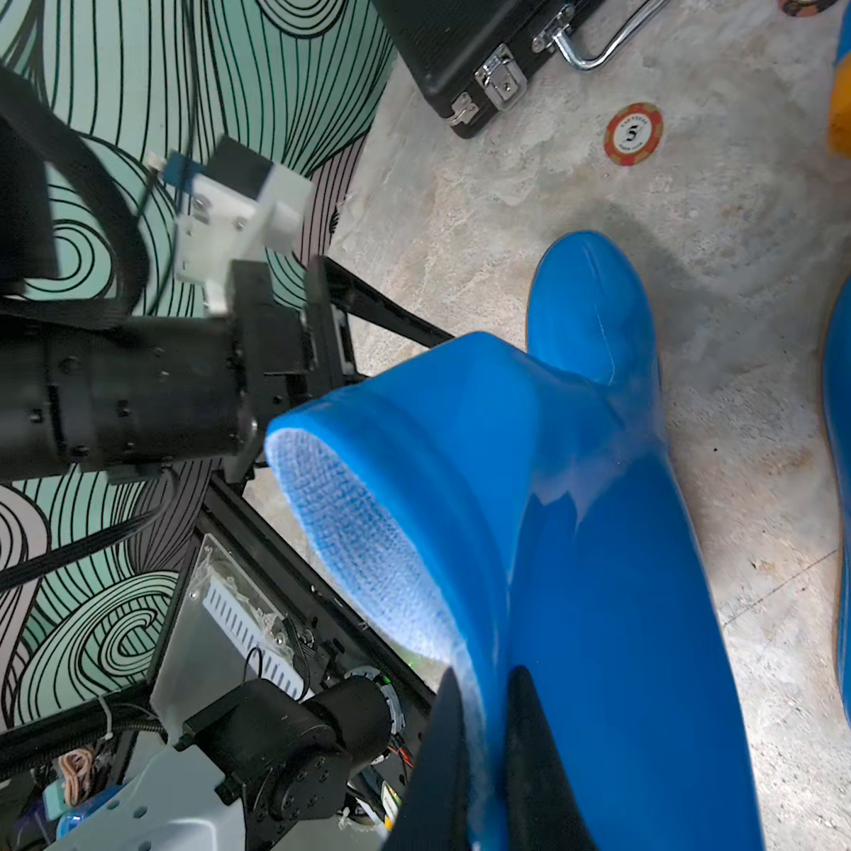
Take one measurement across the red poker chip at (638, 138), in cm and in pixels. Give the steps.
True size ≈ 3.8 cm
Edges: (615, 115), (652, 152)
Size in the image = √((652 − 615)² + (152 − 115)²) = 52 px
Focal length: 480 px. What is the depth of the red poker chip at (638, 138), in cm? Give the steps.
Depth = focal length × true size ÷ size in the image = 480 × 3.8 ÷ 52 = 35.1 cm
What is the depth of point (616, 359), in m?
0.271
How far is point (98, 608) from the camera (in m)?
0.510
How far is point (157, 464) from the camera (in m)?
0.178
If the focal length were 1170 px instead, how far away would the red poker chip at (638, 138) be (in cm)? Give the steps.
Depth = focal length × true size ÷ size in the image = 1170 × 3.8 ÷ 52 = 85.5 cm
